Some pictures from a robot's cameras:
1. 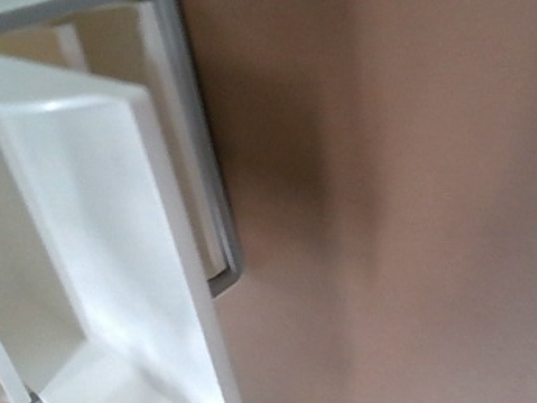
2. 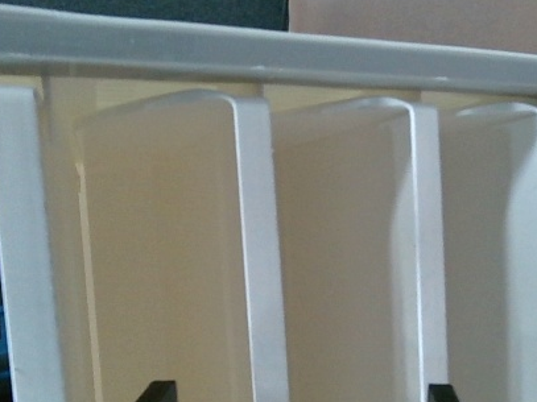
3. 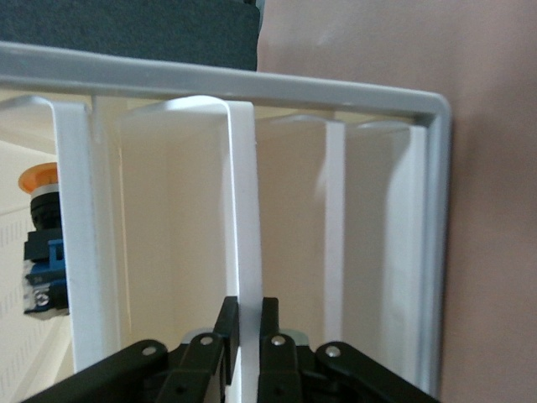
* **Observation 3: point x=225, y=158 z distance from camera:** 160 millimeters.
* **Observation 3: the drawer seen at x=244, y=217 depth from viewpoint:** 145 millimeters.
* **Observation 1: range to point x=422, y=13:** 317 millimeters.
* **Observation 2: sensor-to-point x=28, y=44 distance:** 141 millimeters.
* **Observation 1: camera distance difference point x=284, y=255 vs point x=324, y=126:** 112 millimeters.
